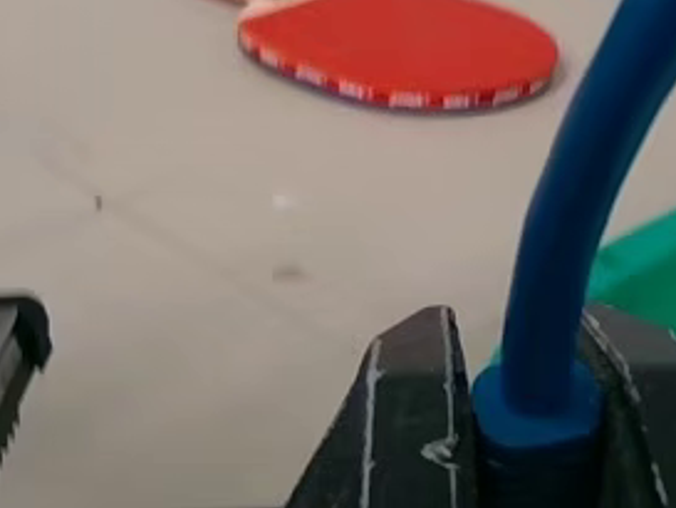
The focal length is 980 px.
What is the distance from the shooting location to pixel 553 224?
0.221 feet

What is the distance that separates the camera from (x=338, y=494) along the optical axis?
0.222 feet

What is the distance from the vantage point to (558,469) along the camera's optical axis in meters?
0.075

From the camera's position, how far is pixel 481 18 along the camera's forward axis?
0.526 metres

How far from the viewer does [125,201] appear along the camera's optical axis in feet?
1.187

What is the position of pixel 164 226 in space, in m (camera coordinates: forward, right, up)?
(0.348, -0.060, 0.010)

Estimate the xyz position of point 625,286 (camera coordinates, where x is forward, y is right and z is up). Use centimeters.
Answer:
(18.5, 5.6, -0.6)

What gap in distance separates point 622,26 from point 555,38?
0.499 meters

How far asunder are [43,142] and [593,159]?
1.205ft

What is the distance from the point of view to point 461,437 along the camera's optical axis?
0.234 feet

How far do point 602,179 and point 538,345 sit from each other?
1.5 centimetres

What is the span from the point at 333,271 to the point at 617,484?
0.255m

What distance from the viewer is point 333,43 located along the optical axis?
48.7 centimetres

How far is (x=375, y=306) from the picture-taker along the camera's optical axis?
30.5cm

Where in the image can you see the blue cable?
(632, 110)
